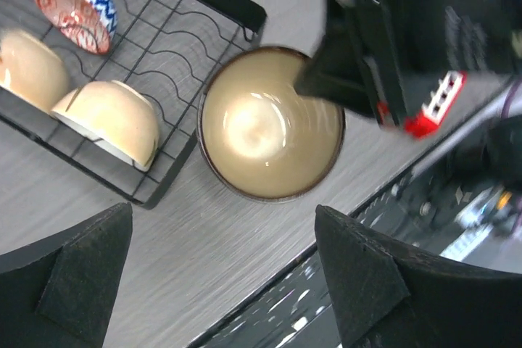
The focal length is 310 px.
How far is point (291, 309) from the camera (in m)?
0.387
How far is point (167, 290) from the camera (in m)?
0.384
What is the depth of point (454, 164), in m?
0.411
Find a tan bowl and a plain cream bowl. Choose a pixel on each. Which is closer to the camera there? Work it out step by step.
Tan bowl: at (271, 130), depth ≈ 27.0 cm
Plain cream bowl: at (104, 110), depth ≈ 29.7 cm
Compare the depths: 27.0 < 29.7
Answer: tan bowl
